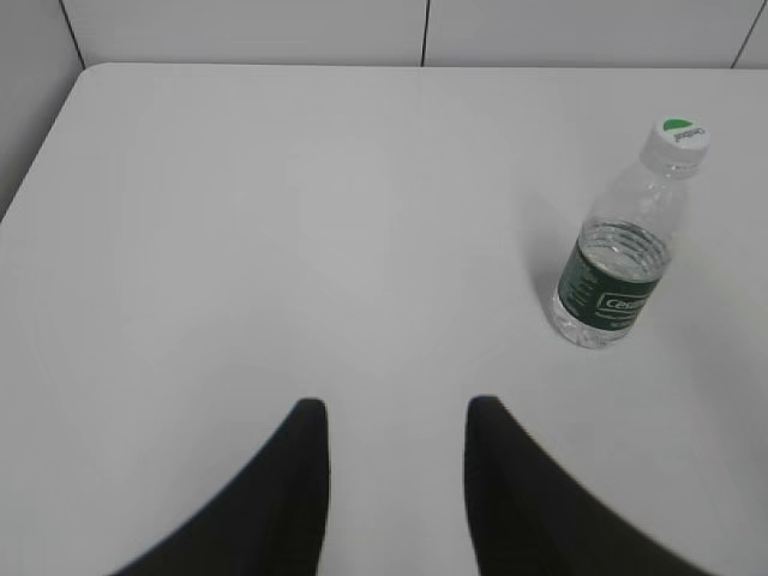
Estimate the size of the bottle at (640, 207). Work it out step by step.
Real size ≈ 17.5 cm
Opposite edges: (582, 346), (678, 118)
Size in the image = √((678 - 582)² + (346 - 118)²) = 247 px
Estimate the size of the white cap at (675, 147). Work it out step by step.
Real size ≈ 3.5 cm
Opposite edges: (663, 173), (689, 120)
Size in the image = √((689 - 663)² + (173 - 120)²) = 59 px
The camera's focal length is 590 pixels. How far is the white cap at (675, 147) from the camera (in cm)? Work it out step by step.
Depth = focal length × real size / size in the image = 590 × 3.5 / 59 = 35.0 cm
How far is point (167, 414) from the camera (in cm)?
39.8
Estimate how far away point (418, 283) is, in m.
0.487
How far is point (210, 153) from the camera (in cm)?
59.9
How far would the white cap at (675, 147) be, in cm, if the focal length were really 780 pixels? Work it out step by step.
Depth = focal length × real size / size in the image = 780 × 3.5 / 59 = 46.3 cm
